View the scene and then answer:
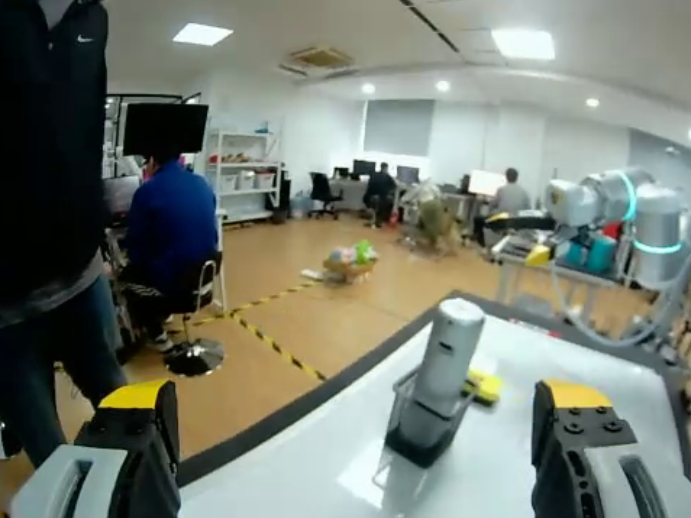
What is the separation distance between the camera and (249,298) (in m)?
2.363

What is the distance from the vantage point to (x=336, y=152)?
18.598 feet

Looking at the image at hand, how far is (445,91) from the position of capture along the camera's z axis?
4.271 meters

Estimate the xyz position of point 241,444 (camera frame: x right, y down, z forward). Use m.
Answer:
(-0.128, 0.224, 0.305)

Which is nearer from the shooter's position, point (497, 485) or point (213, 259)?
point (497, 485)

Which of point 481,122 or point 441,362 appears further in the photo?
point 481,122

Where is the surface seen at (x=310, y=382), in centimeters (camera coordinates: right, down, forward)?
(-18.8, 65.5, 152.5)

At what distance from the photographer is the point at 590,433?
50 mm

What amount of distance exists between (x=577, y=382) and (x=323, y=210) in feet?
18.358

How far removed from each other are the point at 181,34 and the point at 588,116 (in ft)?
18.189

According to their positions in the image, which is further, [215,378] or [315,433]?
[215,378]

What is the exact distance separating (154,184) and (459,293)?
50.43 inches

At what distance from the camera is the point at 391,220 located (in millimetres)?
5418

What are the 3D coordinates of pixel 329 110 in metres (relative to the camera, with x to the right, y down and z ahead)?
(-0.323, -2.799, 5.315)

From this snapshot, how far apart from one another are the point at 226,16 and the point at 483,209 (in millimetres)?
4378

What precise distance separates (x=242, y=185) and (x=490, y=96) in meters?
4.194

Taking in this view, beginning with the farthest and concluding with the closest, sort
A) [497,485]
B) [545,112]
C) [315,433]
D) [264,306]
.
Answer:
[545,112]
[264,306]
[315,433]
[497,485]

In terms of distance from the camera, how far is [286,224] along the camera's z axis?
4.860 m

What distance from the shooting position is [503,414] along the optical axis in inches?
14.55

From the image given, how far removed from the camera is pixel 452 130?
4624mm

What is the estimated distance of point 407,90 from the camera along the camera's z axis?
4.562 metres

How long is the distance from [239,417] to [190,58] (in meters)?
4.561

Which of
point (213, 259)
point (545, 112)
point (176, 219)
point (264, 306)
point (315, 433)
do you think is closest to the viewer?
point (315, 433)
